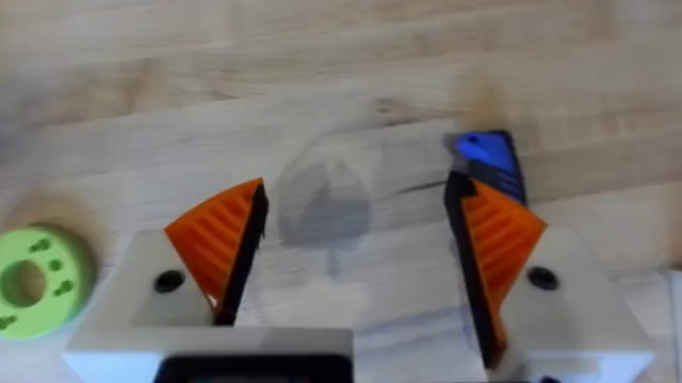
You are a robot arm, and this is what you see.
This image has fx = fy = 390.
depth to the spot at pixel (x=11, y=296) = 0.324 m.
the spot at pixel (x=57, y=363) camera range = 0.333 m.
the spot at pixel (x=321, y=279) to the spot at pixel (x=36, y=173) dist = 0.271 m.
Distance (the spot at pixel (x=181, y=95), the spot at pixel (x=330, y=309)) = 0.240 m.
